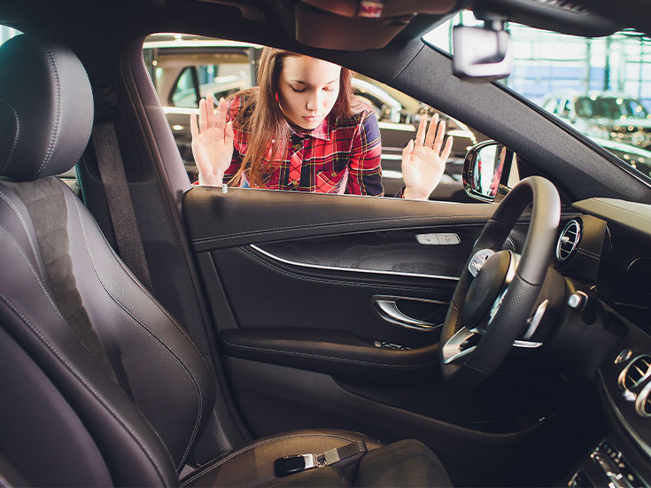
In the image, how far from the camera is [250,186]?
2102mm

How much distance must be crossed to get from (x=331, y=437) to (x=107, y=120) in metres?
1.04

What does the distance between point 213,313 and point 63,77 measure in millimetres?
907

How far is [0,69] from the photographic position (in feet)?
4.22

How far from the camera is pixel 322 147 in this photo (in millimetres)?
2183

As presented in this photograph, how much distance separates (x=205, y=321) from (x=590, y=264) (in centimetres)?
110

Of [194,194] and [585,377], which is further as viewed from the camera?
[194,194]

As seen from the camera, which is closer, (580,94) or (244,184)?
(244,184)

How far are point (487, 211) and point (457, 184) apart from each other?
20 cm

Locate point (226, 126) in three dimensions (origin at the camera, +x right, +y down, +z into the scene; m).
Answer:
(-0.32, -0.38, 2.16)

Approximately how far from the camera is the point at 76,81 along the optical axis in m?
1.32

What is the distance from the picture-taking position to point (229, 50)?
10.6ft

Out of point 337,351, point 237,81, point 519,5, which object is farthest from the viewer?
point 237,81

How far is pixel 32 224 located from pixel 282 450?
74 centimetres

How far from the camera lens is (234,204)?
6.57 feet

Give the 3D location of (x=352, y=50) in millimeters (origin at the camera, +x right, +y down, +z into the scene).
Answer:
(67, -487, 1688)

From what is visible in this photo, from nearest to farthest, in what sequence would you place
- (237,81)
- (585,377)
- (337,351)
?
1. (585,377)
2. (337,351)
3. (237,81)

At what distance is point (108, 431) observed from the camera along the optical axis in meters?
1.23

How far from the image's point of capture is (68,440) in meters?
1.23

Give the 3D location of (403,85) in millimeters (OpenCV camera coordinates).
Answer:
(200, -407, 1713)

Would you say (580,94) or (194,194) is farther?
(580,94)

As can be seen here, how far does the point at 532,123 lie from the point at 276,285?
850 millimetres

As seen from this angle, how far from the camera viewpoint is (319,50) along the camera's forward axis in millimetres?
1732
